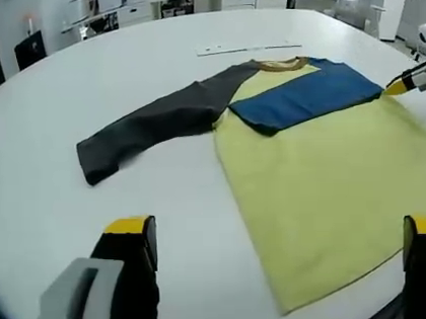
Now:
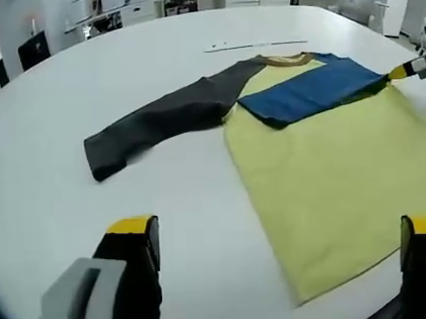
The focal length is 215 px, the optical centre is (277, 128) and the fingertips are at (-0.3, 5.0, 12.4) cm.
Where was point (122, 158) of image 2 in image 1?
[114, 161]
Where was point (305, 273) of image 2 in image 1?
[293, 282]
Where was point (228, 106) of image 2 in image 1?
[219, 112]
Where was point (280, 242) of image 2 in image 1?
[267, 250]
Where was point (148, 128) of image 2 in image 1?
[140, 132]
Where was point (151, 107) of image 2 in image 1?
[143, 111]
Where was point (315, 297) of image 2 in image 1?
[302, 306]
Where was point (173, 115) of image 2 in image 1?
[164, 120]
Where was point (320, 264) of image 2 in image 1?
[308, 273]
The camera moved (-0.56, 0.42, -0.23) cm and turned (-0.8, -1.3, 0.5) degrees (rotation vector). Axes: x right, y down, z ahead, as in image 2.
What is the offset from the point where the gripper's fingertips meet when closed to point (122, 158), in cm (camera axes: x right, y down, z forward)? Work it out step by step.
In image 1: (114, 161)
Lens distortion: too large to triangulate
Depth by eye ≈ 22.1 cm
Right of the camera ≈ -19.8 cm
Down from the camera ≈ 3.9 cm
Offset = (right, down, depth) - fingertips = (-19.8, 3.9, 22.1) - (-0.3, 5.0, 12.4) = (-19.5, -1.1, 9.7) cm
Is that point where the fingertips would close? no
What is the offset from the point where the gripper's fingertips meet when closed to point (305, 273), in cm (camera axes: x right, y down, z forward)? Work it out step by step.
In image 1: (293, 282)
Lens distortion: too large to triangulate
Depth by eye ≈ 15.3 cm
Right of the camera ≈ 2.5 cm
Down from the camera ≈ 12.6 cm
Offset = (right, down, depth) - fingertips = (2.5, 12.6, 15.3) - (-0.3, 5.0, 12.4) = (2.8, 7.6, 2.9) cm
Is that point where the fingertips would close? no
